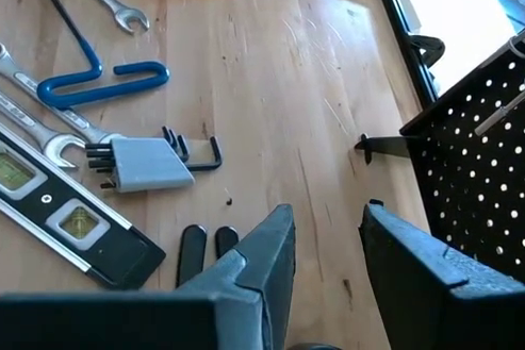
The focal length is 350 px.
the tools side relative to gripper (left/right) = left
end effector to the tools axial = 0.12m
